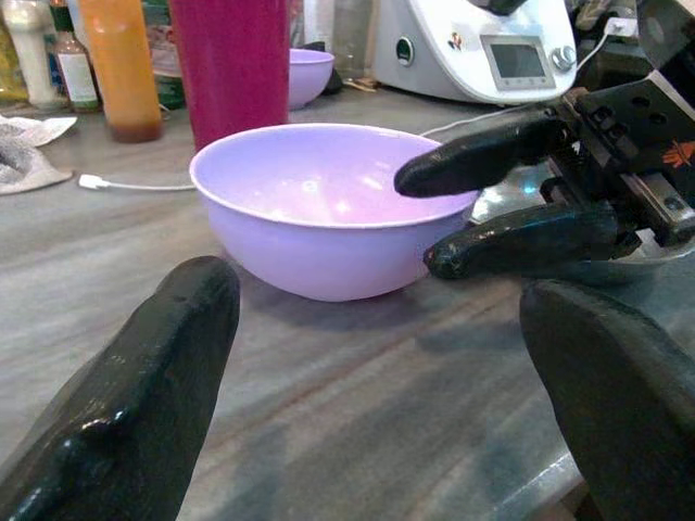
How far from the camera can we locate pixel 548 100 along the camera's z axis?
665mm

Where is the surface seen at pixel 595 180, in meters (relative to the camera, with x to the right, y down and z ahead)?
(0.100, -0.034, 0.178)

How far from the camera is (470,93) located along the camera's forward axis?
59.5 cm

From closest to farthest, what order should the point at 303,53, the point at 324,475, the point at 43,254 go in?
the point at 324,475
the point at 43,254
the point at 303,53

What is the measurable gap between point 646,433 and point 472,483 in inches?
3.73

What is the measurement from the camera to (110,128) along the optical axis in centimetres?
43.2

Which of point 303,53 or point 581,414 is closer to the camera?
point 581,414

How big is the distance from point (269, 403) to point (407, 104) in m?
0.564

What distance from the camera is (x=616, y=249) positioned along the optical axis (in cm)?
17.3

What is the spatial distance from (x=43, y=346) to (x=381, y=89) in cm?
64.9

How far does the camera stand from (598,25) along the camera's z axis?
2.673 feet

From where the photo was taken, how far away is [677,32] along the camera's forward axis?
0.155 m

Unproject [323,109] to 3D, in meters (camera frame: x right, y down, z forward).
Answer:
(-0.037, -0.208, 0.587)

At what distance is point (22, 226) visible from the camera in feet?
0.910

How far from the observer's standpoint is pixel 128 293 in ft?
0.726

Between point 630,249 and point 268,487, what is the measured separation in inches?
6.38

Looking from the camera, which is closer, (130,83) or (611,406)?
(611,406)

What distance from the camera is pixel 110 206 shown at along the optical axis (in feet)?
1.008

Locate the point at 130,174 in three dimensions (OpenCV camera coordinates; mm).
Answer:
(-182, -75, 361)

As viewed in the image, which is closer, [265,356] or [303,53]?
[265,356]

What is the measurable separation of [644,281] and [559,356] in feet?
0.698

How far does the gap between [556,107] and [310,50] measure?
50.6 centimetres

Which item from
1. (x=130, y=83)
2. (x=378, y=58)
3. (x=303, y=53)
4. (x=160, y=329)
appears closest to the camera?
(x=160, y=329)
